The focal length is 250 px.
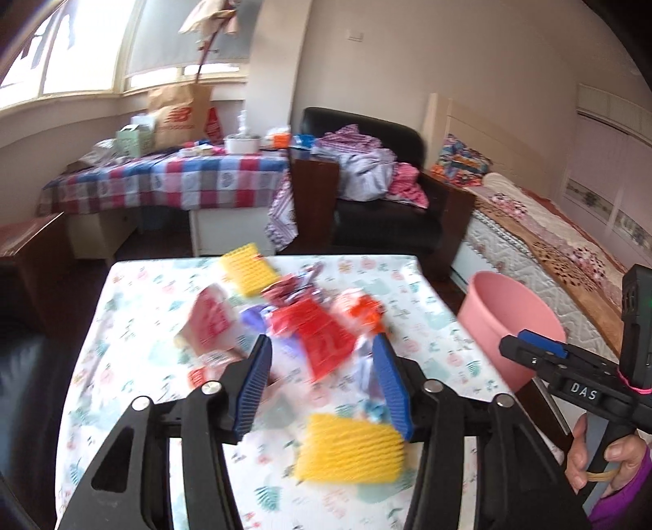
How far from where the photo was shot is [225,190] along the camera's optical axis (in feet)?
2.910

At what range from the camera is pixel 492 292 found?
0.432m

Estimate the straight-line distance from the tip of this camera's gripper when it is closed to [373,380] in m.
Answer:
0.106

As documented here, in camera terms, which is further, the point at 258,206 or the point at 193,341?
the point at 258,206

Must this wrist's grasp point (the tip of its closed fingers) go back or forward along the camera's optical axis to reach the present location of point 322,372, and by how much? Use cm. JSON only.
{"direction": "forward", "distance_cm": 9.4}

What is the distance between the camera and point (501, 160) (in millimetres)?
1545

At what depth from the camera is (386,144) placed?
4.390 feet

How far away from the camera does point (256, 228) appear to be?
3.382ft

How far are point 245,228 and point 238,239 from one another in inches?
2.62

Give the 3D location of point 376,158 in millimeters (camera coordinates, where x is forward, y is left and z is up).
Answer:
(1150, -265, 599)

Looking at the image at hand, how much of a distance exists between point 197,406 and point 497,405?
0.097 metres

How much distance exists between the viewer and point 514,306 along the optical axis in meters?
0.418

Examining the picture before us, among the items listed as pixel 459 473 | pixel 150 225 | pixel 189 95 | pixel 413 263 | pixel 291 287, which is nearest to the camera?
pixel 459 473

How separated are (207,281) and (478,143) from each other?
2.021 metres

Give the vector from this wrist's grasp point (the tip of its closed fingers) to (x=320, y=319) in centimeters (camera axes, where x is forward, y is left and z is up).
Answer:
(11.6, 0.3, -0.7)

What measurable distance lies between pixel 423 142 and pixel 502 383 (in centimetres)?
167.8

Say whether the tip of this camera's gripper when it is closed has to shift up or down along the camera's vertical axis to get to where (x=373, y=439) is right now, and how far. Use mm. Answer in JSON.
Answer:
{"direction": "down", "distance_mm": 95}

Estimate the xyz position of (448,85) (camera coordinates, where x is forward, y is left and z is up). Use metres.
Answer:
(1.274, -0.918, 1.418)

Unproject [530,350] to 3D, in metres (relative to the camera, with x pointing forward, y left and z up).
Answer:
(0.141, -0.162, -0.058)

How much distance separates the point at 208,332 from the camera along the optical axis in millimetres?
241

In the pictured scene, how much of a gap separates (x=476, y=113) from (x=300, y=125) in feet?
4.413

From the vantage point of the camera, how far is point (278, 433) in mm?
184

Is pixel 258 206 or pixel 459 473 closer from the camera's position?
pixel 459 473

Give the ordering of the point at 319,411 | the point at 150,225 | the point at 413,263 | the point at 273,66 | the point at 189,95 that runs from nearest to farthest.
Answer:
1. the point at 319,411
2. the point at 413,263
3. the point at 189,95
4. the point at 273,66
5. the point at 150,225

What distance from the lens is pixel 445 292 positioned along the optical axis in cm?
125.0

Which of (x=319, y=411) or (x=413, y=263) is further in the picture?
(x=413, y=263)

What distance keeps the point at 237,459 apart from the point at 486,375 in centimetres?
29.4
